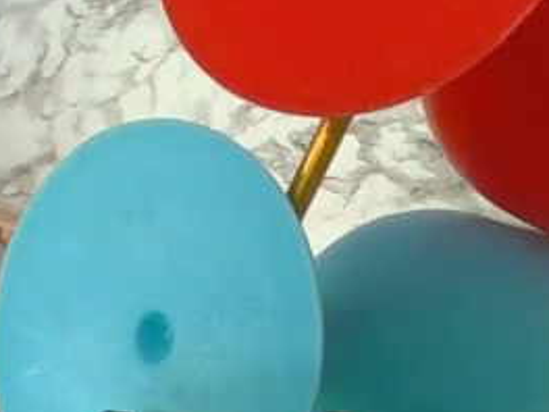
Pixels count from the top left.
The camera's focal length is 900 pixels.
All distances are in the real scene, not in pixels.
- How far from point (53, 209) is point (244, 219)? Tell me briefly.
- Point (244, 219) and point (53, 209) sit about 45 mm from each other.
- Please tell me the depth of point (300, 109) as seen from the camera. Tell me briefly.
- The distance between the lens and point (300, 109) is 135 mm.
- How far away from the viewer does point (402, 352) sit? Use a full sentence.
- The estimated depth of point (402, 352) from the camera is 188 mm.
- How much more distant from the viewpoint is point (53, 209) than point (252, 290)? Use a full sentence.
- The distance from the camera to point (53, 209) minus the distance to point (252, 290) comes out to 27 mm.
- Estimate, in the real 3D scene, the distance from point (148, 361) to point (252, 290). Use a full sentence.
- In the real scene, point (148, 361) and point (252, 290) are separated by 25 mm, point to point.
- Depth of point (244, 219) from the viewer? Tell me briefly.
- The camera sees point (244, 219) at a depth of 145 mm.
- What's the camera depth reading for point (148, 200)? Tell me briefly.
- The camera is separated from point (148, 200) by 158 mm.
